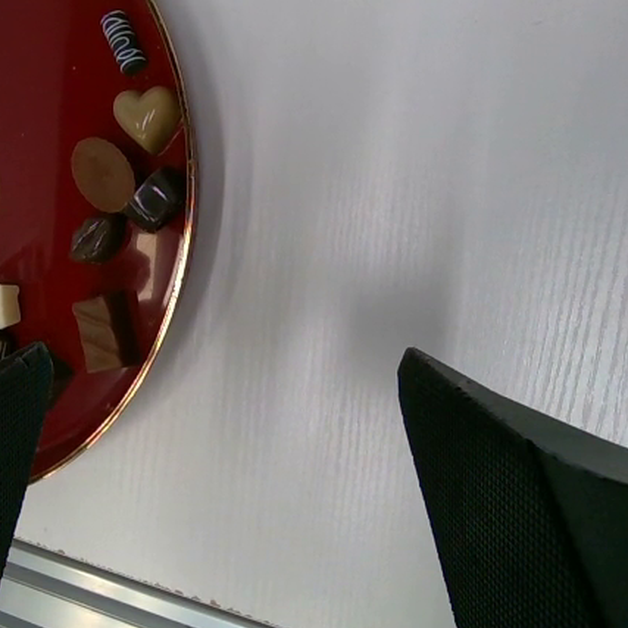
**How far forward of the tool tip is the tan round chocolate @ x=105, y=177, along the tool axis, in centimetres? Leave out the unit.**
11.1

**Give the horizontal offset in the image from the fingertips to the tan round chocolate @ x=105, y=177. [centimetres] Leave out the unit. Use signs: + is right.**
-5.2

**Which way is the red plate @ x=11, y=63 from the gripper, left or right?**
left

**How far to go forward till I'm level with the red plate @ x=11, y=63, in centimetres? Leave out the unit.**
17.7

